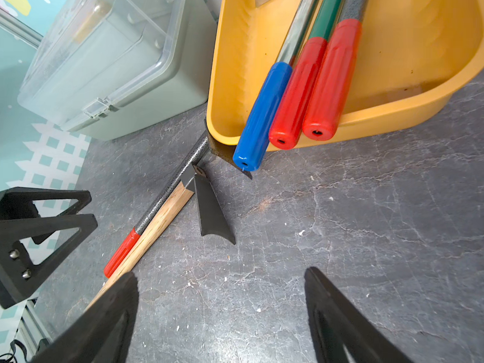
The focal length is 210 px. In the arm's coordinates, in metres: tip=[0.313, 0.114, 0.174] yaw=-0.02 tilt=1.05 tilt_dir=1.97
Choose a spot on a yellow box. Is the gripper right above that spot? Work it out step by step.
Yellow box: at (432, 31)
Going straight down, the gripper lands at: (313, 284)
Offset right in the picture ≈ 0.158 m
Offset up in the picture ≈ 0.212 m
Picture right, in the arm's axes = (cos(yaw), sin(yaw)) = (cos(-0.02), sin(-0.02)) = (1.000, -0.020)
Picture up, in the arm's axes = (-sin(yaw), cos(yaw)) = (0.020, 1.000)
Move = offset right · picture right + offset up · picture up = 0.158 · (1.000, -0.020) + 0.212 · (0.020, 1.000) = (0.162, 0.209) m
New position = tip + move = (0.313, 0.114) + (0.162, 0.209) = (0.475, 0.323) m
Distance to move = √(0.162² + 0.209²) = 0.264 m
Lined up (within 0.02 m)? 0.264 ≥ 0.02, so no
